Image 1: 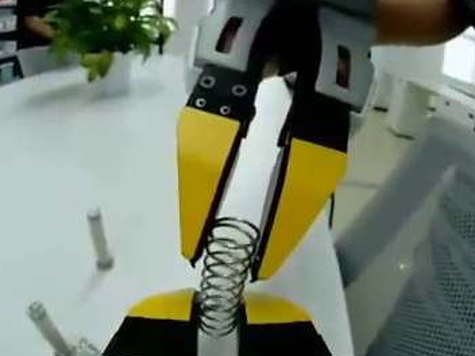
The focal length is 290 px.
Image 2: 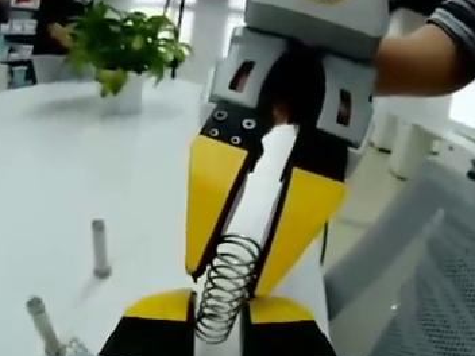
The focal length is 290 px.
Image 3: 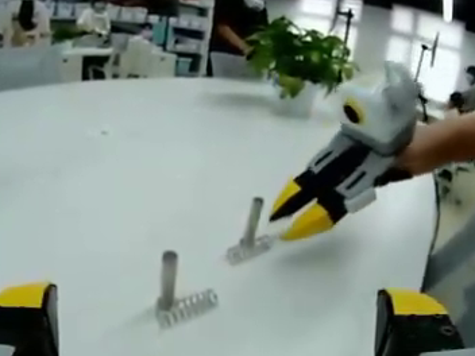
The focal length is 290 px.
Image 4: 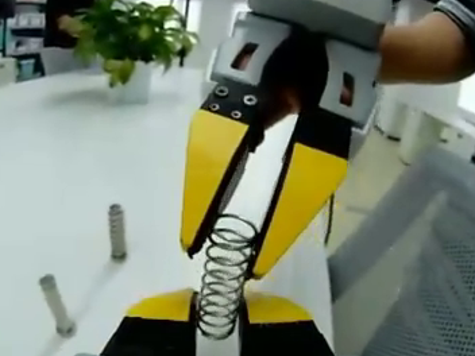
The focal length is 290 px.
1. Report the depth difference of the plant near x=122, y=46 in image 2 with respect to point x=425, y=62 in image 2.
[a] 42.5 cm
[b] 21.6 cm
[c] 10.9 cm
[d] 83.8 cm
a
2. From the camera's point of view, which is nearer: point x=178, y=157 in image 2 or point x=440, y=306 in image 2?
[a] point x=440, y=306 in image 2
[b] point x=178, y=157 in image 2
a
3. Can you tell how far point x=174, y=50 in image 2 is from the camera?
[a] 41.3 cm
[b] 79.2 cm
b
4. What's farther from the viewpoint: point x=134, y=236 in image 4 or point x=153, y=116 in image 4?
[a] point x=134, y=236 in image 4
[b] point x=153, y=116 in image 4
b
